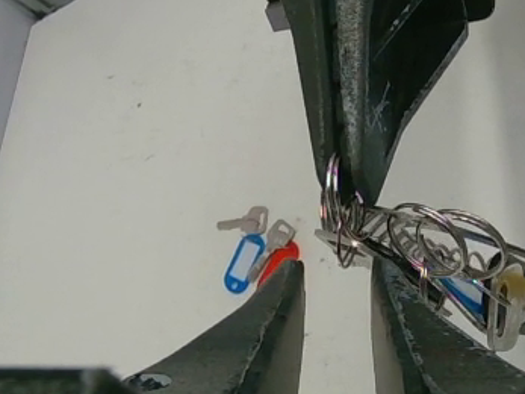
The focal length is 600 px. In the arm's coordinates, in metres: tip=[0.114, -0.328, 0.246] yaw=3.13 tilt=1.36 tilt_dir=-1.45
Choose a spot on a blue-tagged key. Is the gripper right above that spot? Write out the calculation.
Blue-tagged key: pixel (250, 250)
Where the gripper would land: (345, 274)
Error right in the image ≈ -0.213 m
Error up in the image ≈ 0.116 m
Image right, in the arm's axes = (cos(yaw), sin(yaw)) = (cos(3.13), sin(3.13)) = (-1.000, 0.012)
Image up, in the arm's axes = (-sin(yaw), cos(yaw)) = (-0.012, -1.000)
Move = error right * image right + error up * image up = -0.213 * (-1.000, 0.012) + 0.116 * (-0.012, -1.000) = (0.212, -0.119) m
New position = tip + move = (0.114, -0.328) + (0.212, -0.119) = (0.326, -0.447) m
Distance to move = sqrt(0.212^2 + (-0.119)^2) = 0.243 m
Lined up (within 0.02 m)? 0.243 >= 0.02, so no
